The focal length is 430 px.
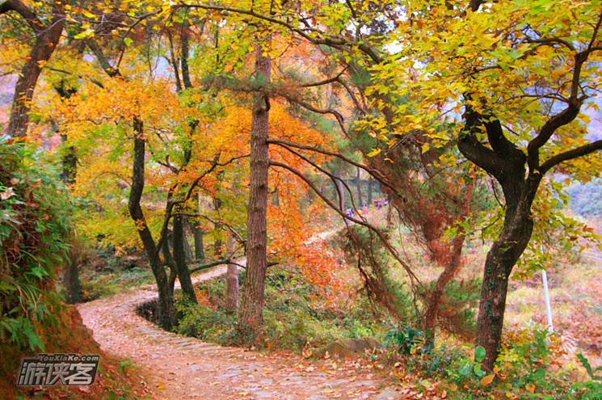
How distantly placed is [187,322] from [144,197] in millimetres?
6945

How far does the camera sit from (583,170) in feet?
17.6

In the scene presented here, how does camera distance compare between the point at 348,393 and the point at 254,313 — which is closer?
the point at 348,393

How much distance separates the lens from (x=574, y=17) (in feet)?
11.0

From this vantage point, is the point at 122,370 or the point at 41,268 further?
the point at 122,370

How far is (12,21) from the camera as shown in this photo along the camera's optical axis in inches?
346

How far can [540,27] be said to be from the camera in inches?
140

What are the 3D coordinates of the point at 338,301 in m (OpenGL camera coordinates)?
(1.48, -4.04, -17.25)

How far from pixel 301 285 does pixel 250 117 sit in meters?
8.95

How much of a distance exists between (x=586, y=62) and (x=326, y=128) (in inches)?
329

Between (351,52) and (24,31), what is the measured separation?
23.4ft

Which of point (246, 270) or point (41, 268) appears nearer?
point (41, 268)

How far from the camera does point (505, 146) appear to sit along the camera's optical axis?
17.7 feet

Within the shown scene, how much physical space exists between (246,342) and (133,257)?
14.5 m

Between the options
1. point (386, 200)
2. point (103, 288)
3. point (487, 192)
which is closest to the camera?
point (386, 200)

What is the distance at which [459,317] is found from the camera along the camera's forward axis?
30.4ft

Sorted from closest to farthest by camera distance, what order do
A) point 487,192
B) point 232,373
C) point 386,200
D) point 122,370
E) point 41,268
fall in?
point 41,268 → point 122,370 → point 232,373 → point 386,200 → point 487,192

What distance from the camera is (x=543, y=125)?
4.89 meters

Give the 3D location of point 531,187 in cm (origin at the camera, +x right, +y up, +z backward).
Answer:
(265, 15, -497)

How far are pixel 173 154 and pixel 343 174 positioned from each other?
12.2m

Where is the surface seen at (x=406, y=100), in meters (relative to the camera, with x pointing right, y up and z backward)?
(1.98, 1.86, -8.06)

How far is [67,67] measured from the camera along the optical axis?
11.8 m

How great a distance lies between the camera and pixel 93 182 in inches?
491
